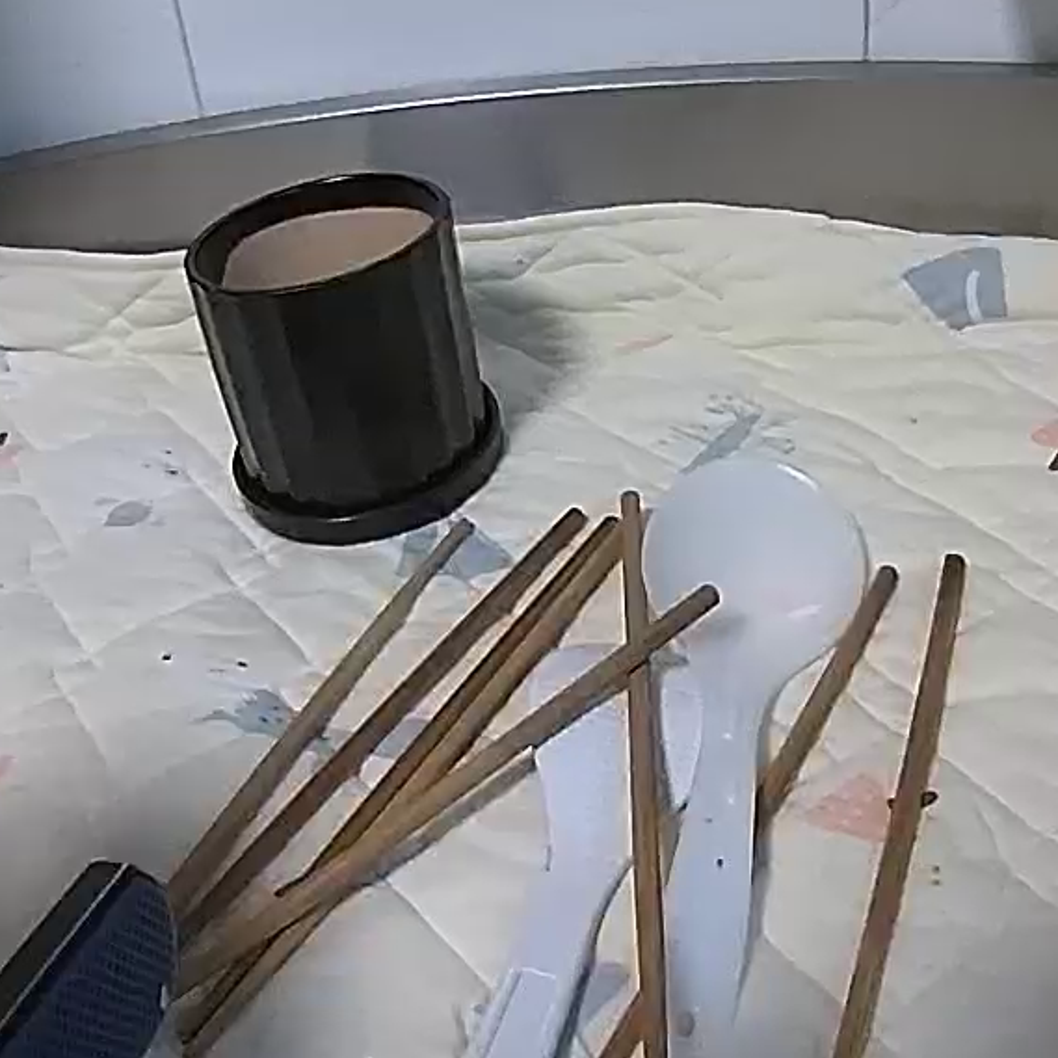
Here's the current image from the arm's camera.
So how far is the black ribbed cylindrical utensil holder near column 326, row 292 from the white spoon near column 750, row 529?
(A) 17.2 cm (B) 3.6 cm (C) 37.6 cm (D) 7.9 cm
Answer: A
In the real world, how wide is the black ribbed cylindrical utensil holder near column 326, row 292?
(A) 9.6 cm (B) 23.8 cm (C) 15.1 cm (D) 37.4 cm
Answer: A
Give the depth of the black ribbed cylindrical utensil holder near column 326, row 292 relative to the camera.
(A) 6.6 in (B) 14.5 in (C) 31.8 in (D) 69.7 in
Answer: B
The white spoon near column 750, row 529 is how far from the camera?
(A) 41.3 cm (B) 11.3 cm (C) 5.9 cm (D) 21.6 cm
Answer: A
